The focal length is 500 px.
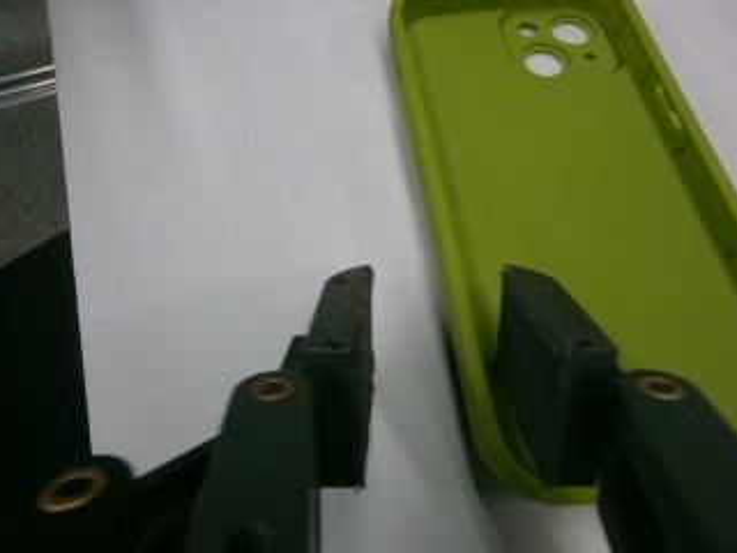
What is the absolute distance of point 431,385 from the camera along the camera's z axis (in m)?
0.12

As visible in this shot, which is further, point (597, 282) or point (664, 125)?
point (664, 125)

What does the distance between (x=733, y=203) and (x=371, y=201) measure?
96 millimetres

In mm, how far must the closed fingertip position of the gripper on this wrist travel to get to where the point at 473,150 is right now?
57

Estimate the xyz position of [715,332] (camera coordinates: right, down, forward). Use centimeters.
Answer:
(7.8, 1.3, 10.8)

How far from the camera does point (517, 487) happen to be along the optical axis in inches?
3.58

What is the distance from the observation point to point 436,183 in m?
0.13

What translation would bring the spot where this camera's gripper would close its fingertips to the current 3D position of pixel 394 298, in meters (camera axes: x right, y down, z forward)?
(-0.008, -0.001, 0.014)

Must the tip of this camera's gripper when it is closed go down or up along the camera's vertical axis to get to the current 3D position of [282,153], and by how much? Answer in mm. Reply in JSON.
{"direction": "up", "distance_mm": 43}

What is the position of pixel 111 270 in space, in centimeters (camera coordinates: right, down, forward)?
(-6.7, -0.1, 13.4)

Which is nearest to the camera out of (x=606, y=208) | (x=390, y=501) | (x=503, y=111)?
(x=390, y=501)

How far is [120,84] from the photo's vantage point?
0.543ft

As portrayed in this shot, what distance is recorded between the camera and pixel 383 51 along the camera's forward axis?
0.17 meters

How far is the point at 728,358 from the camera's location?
0.10 m

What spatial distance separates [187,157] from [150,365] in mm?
63

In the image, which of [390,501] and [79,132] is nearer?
[390,501]

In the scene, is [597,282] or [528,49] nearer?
[597,282]

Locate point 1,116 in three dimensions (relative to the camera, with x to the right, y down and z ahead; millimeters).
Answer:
(-746, -326, 1053)

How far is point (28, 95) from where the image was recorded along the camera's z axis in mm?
1077

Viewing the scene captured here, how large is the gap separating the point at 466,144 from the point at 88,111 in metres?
0.12

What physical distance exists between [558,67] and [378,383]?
0.386 feet

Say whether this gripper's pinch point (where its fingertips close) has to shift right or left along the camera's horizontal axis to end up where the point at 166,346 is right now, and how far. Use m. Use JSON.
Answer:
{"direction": "left", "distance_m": 0.063}

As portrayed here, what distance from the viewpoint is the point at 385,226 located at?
0.444 ft

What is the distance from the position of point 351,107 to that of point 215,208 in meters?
0.05

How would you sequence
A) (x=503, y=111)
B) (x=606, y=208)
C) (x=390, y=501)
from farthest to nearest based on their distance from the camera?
(x=503, y=111) > (x=606, y=208) > (x=390, y=501)

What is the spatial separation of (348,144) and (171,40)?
0.08 meters

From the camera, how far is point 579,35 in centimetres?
16.4
